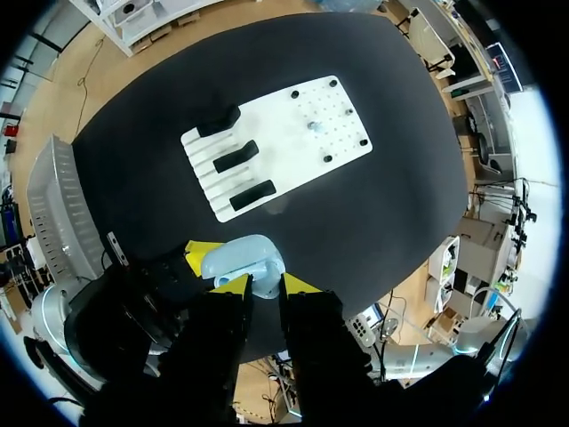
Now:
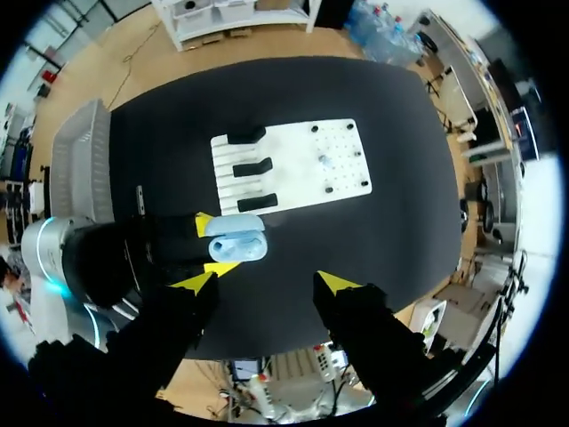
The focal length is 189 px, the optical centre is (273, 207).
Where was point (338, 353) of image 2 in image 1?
[369, 310]
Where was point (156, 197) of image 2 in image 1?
[142, 218]
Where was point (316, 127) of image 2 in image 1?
[296, 92]
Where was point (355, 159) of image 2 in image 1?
[347, 118]
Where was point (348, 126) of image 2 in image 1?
[330, 83]
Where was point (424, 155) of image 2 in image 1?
[415, 100]
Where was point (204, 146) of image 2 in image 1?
[175, 147]
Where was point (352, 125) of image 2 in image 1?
[335, 82]
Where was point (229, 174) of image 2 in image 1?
[212, 171]
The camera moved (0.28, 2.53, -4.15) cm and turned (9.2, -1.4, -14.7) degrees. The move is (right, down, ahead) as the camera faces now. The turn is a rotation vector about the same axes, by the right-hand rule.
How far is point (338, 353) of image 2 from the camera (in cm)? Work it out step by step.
Same point in image 1: (369, 310)
Lens distortion: too large to triangulate
Depth ≈ 73.4 cm
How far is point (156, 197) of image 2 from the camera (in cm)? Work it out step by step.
Same point in image 1: (142, 218)
Lens distortion: too large to triangulate
Depth ≈ 31.9 cm
